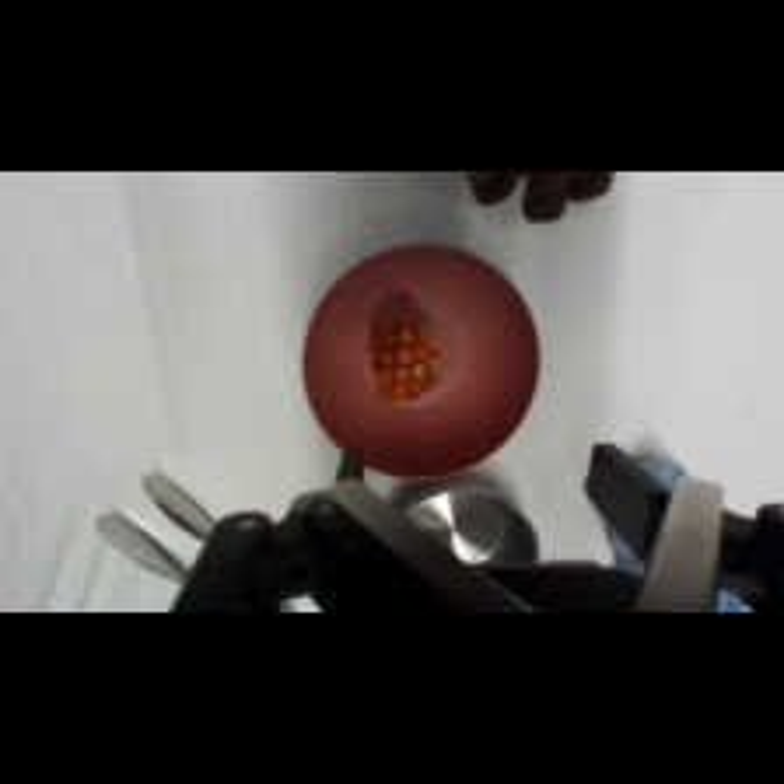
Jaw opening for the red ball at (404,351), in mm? 59
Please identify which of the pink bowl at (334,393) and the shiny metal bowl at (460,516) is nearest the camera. pink bowl
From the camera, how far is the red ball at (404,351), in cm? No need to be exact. 35
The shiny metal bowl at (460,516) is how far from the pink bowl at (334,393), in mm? 170
